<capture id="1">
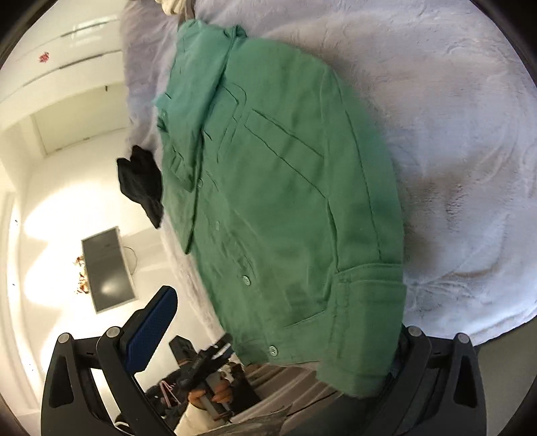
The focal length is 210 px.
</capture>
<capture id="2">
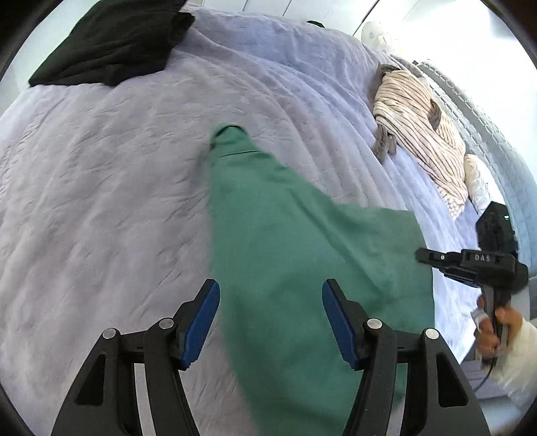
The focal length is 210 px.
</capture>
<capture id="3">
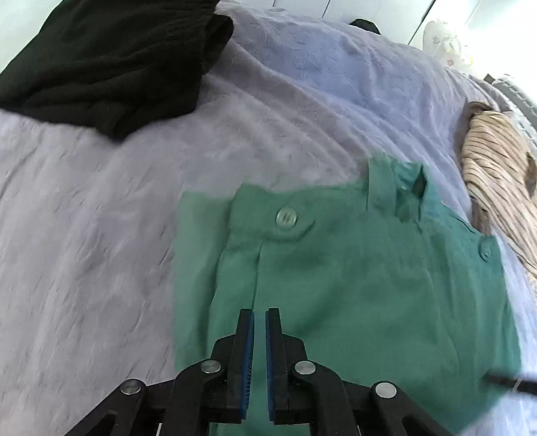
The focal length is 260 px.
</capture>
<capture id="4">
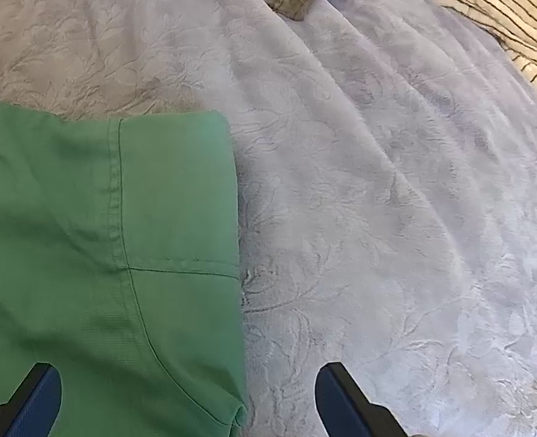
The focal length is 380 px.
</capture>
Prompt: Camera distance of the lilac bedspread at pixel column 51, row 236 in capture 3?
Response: Its depth is about 181 mm.

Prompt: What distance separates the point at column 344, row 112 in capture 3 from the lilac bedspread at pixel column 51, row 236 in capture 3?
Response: About 478 mm.

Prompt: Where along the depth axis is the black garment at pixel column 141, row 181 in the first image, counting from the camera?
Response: About 717 mm from the camera.

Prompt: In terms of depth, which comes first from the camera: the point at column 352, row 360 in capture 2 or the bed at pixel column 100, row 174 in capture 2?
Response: The point at column 352, row 360 in capture 2 sits closer.

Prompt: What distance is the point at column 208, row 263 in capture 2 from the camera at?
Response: 218 mm or so.

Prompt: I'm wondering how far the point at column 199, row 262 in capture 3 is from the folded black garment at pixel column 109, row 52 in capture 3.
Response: Somewhere around 335 mm.

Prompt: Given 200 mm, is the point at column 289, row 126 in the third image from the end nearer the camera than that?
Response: no

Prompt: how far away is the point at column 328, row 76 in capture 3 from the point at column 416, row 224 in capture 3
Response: 380 mm or so.

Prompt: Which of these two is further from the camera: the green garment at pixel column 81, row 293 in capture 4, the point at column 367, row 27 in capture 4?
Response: The more distant is the point at column 367, row 27 in capture 4.

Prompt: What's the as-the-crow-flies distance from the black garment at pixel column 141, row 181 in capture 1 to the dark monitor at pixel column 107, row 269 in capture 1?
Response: That's roughly 1225 mm.

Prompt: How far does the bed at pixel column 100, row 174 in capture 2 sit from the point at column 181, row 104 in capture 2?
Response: I'd say 193 mm.

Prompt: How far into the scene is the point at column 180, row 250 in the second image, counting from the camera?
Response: About 215 mm.

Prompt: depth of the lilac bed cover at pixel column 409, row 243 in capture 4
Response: Its depth is about 313 mm.

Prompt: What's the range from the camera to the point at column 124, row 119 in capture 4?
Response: Estimated at 275 mm.

